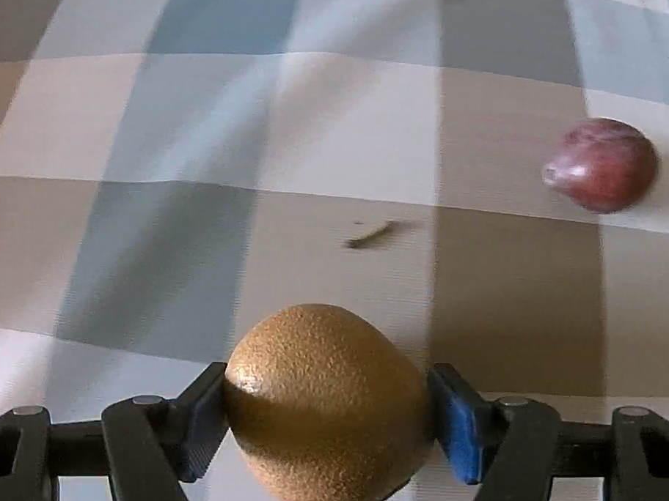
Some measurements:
[INFO] kiwi (x, y): 324,417
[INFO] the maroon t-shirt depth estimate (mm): Not found.
